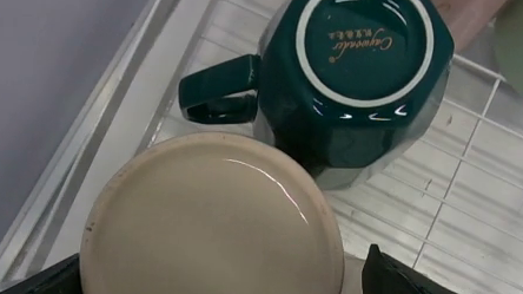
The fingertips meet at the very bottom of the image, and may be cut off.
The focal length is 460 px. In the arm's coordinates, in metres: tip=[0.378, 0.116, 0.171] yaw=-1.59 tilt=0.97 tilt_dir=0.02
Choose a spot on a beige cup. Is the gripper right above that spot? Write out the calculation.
Beige cup: at (213, 248)
Going straight down, the gripper lands at: (225, 286)
Error right in the picture ≈ -0.002 m
Error up in the picture ≈ 0.011 m
Picture right, in the arm's axes = (cos(yaw), sin(yaw)) = (cos(-1.59), sin(-1.59)) = (-0.019, -1.000)
Picture up, in the arm's axes = (-sin(yaw), cos(yaw)) = (1.000, -0.019)
Move = error right × picture right + error up × picture up = -0.002 × (-0.019, -1.000) + 0.011 × (1.000, -0.019) = (0.011, 0.002) m
Target = tip + move = (0.378, 0.116) + (0.011, 0.002) = (0.389, 0.118) m
Length of the move = √(0.011² + 0.002²) = 0.011 m
Lined up (within 0.02 m)? 0.011 < 0.02, so yes
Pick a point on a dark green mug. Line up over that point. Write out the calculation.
Dark green mug: at (346, 77)
Going straight down, the gripper lands at: (225, 286)
Error right in the picture ≈ 0.040 m
Error up in the picture ≈ 0.069 m
Picture right, in the arm's axes = (cos(yaw), sin(yaw)) = (cos(-1.59), sin(-1.59)) = (-0.019, -1.000)
Picture up, in the arm's axes = (-sin(yaw), cos(yaw)) = (1.000, -0.019)
Move = error right × picture right + error up × picture up = 0.040 × (-0.019, -1.000) + 0.069 × (1.000, -0.019) = (0.068, -0.041) m
Target = tip + move = (0.378, 0.116) + (0.068, -0.041) = (0.446, 0.075) m
Length of the move = √(0.068² + (-0.041)²) = 0.079 m
Already lined up (within 0.02 m)? 0.079 ≥ 0.02, so no
